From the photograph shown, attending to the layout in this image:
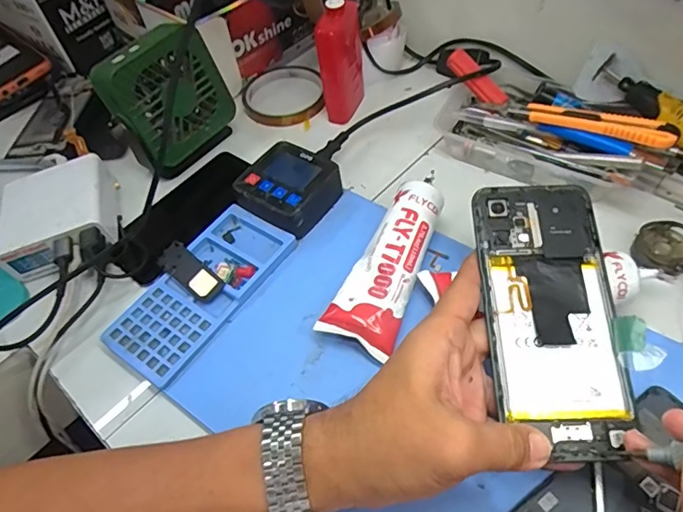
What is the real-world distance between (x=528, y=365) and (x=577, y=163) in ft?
0.709

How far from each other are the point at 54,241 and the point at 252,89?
0.263 meters

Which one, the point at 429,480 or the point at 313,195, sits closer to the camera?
the point at 429,480

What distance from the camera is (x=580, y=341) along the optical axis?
287mm

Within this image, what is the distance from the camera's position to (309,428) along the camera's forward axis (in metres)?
0.260

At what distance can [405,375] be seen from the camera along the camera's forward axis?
0.253 metres

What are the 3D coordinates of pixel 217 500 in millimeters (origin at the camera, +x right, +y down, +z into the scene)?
(-62, 121, 249)

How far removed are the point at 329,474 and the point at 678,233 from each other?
0.315 m

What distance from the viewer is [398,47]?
1.749ft

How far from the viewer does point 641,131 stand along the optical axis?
15.39 inches

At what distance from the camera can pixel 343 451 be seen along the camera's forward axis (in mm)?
244

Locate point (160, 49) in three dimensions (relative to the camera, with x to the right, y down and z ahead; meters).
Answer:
(-0.154, -0.176, 0.426)

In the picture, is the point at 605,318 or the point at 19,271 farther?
the point at 19,271

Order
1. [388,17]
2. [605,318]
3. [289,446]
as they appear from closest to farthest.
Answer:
[289,446] → [605,318] → [388,17]

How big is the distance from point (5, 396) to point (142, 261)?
0.149 metres

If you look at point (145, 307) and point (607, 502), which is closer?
point (607, 502)

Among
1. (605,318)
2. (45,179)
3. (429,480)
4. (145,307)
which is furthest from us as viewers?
(45,179)

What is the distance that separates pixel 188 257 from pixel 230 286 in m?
0.045

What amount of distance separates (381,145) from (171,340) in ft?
0.858

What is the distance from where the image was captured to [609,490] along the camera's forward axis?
0.926ft

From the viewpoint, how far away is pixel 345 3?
0.443 metres

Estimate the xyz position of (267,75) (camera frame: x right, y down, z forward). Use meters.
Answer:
(-0.084, -0.203, 0.563)

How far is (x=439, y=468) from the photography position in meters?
0.224
